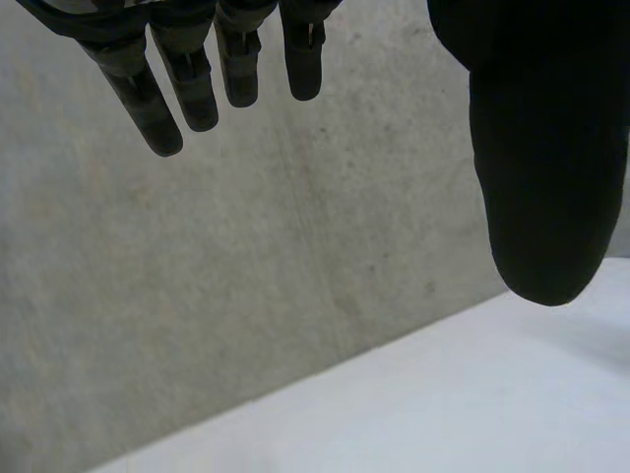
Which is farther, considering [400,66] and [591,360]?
[400,66]

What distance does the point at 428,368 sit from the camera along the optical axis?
626 millimetres

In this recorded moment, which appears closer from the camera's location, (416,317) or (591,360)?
(591,360)

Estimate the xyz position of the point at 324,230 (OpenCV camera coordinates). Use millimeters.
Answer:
(15, -18, 707)

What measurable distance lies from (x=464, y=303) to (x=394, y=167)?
0.32 metres

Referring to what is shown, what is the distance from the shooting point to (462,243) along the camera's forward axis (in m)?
0.80

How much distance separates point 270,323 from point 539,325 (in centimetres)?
46.6

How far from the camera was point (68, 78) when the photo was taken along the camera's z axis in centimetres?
57.0

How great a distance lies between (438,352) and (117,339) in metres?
0.53

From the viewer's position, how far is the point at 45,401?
0.59 m

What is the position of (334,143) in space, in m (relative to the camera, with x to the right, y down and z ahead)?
(0.033, -0.175, 0.702)

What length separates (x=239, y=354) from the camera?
67.4 centimetres

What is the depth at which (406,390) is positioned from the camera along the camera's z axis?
0.58 meters

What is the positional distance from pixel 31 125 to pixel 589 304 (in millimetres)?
955

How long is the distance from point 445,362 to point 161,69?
0.65m

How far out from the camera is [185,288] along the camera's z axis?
2.100ft

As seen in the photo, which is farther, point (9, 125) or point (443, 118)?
point (443, 118)

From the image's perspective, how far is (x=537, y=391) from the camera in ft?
1.62

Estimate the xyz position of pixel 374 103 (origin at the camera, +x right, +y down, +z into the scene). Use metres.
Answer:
(0.109, -0.254, 0.720)

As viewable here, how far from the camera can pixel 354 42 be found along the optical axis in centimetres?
70.1

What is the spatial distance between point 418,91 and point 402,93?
0.04m
